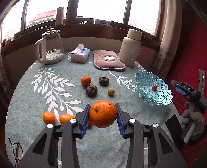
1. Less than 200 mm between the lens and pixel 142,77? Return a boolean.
false
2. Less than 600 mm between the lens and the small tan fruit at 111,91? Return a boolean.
true
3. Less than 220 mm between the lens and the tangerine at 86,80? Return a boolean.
false
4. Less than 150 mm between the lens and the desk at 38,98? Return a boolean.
false
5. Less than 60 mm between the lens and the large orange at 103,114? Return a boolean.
false
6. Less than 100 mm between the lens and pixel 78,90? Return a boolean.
false
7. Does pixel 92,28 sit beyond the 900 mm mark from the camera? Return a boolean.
false
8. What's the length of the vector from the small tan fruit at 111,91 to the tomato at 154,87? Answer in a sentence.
The distance of the small tan fruit at 111,91 from the tomato at 154,87 is about 237 mm.
